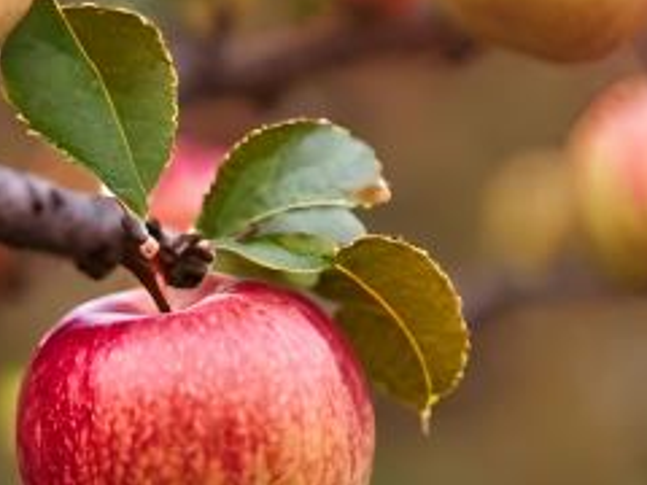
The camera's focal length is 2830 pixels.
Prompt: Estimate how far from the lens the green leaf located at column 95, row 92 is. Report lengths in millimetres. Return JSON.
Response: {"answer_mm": 596}

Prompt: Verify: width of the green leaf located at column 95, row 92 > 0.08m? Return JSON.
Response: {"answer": false}

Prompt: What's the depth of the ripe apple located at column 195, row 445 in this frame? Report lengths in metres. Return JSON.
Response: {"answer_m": 0.572}

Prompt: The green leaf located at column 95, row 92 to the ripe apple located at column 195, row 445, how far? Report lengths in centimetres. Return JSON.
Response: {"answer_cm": 7.9}

